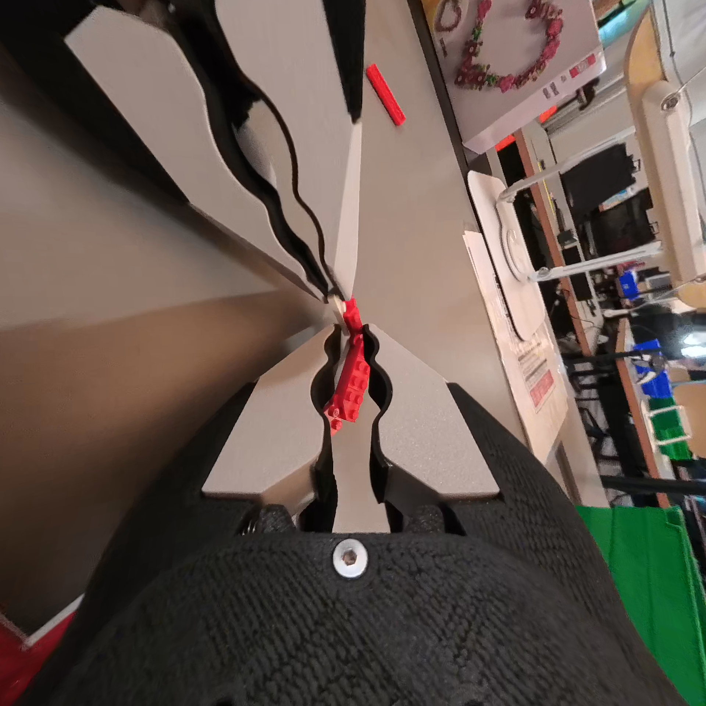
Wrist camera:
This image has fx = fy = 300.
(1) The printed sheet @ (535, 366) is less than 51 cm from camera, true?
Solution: Yes
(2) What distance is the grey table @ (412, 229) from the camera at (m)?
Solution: 0.253 m
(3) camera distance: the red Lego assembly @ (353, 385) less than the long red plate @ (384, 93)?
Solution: Yes
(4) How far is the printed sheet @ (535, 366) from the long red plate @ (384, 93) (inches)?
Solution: 14.1 in
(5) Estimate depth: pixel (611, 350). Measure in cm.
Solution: 151.0 cm
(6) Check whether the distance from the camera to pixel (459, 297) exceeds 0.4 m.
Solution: No
